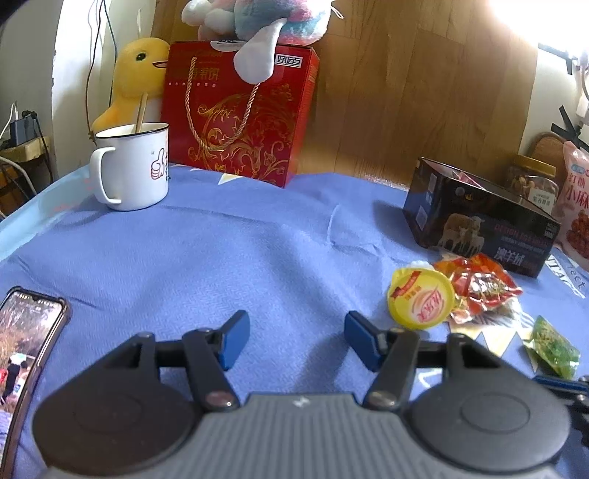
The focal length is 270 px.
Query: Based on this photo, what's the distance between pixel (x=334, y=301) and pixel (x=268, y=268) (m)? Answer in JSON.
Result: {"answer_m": 0.058}
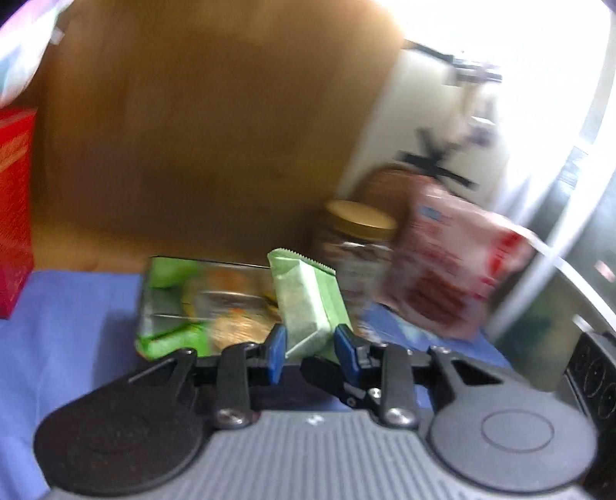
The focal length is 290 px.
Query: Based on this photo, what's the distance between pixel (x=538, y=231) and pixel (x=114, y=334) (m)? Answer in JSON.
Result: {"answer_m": 0.792}
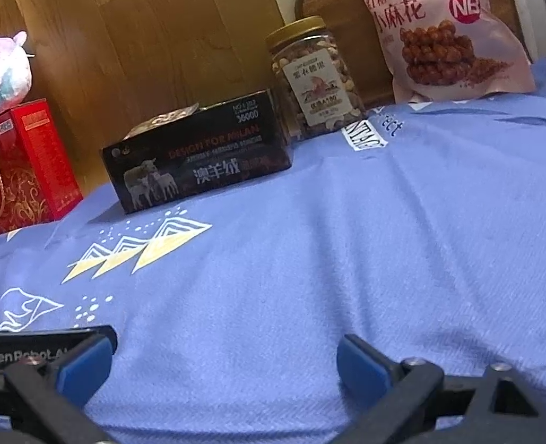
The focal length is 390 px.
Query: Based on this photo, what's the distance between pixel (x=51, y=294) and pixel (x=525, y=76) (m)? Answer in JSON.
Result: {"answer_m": 0.567}
